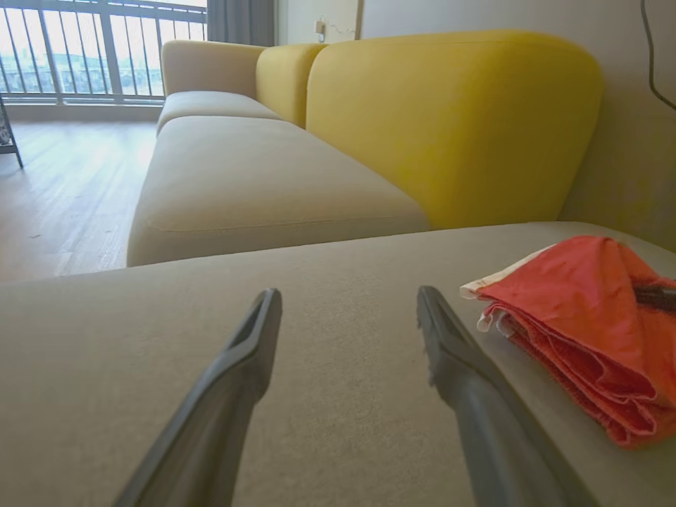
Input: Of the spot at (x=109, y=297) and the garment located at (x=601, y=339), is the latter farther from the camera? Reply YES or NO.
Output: NO
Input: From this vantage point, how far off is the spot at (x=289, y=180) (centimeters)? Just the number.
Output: 71.3
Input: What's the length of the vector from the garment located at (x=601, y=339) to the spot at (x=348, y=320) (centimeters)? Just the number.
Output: 18.4
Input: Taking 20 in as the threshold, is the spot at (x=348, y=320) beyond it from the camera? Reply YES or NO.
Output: NO
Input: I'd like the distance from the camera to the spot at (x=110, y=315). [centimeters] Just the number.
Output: 29.3
